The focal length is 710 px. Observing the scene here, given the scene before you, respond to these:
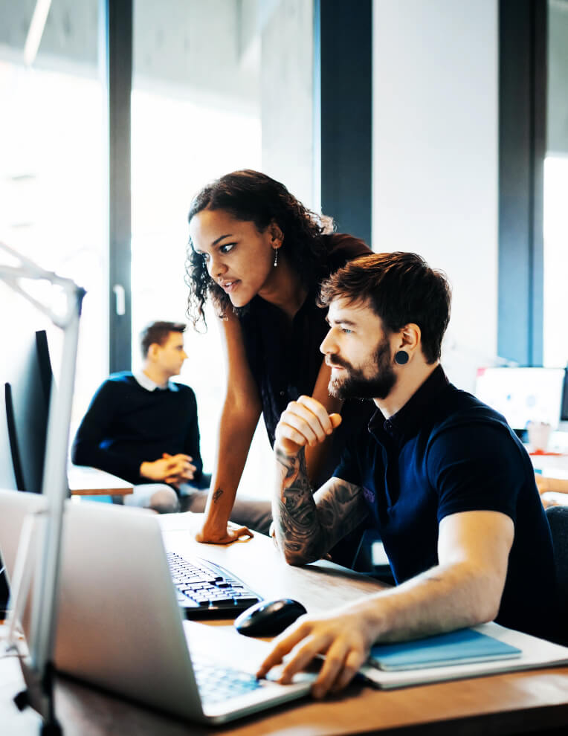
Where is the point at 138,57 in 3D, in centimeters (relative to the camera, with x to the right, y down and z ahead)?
(-70, -149, 341)

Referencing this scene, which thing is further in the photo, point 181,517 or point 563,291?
point 563,291

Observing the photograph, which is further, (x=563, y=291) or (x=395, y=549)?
(x=563, y=291)

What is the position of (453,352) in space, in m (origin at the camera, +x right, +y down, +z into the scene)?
(0.90, -0.08, 3.75)

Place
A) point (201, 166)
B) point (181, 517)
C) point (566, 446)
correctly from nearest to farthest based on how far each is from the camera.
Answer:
1. point (181, 517)
2. point (566, 446)
3. point (201, 166)

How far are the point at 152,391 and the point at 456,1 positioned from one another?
2623 mm

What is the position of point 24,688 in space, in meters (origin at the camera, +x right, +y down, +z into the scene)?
(-0.27, 0.33, 0.73)

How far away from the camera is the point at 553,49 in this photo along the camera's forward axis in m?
4.12

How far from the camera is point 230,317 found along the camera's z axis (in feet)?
5.61

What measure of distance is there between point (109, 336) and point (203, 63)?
1.44m

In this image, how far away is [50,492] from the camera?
52cm

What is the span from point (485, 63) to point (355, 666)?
388 centimetres

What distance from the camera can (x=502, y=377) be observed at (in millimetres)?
3359

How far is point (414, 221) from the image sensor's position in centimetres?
367

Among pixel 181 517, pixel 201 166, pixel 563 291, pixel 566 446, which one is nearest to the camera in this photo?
pixel 181 517

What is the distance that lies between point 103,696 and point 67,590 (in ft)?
0.35

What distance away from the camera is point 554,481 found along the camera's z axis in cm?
190

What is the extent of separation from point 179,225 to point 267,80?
88cm

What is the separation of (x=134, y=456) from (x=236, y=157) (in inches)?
62.1

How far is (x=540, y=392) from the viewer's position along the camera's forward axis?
3146 mm

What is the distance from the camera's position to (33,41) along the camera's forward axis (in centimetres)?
320

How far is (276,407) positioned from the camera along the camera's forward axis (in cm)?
169
